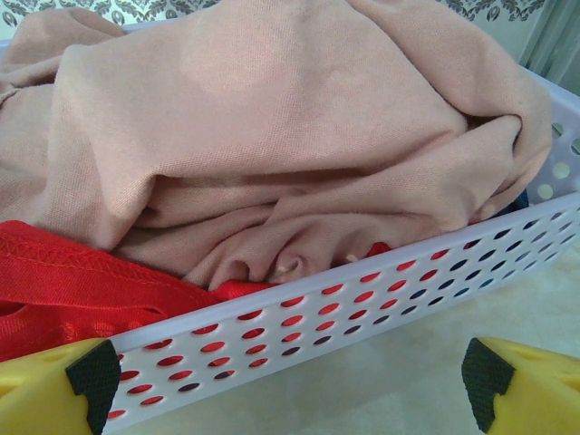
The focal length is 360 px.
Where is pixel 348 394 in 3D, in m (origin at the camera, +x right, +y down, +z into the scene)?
(0.027, 0.080, 0.163)

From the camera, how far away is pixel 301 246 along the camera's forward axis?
0.421 ft

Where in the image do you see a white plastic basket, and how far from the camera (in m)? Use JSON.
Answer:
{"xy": [363, 308], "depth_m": 0.147}

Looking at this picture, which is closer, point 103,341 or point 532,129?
point 103,341

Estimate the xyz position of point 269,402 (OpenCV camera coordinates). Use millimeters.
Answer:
(-9, 83, 161)

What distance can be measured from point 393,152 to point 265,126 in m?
0.045

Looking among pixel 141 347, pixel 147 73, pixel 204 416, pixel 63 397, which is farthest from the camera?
pixel 204 416

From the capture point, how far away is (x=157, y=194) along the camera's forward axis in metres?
0.118

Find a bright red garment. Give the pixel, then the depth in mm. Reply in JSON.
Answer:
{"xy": [82, 272], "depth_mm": 104}

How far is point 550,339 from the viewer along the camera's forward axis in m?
0.180

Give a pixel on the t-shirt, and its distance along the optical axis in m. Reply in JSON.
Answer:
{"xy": [272, 136], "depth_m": 0.111}

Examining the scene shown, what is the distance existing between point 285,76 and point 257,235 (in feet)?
0.176

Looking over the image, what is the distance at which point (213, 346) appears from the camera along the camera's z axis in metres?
0.124

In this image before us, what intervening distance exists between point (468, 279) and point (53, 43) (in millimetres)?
271

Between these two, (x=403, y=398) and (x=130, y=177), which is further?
(x=403, y=398)

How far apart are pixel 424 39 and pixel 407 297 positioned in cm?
10.6

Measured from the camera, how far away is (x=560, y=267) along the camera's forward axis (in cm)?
21.0

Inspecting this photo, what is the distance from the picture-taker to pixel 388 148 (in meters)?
0.120

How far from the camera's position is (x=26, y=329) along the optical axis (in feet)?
0.338

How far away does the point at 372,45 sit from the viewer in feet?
0.425
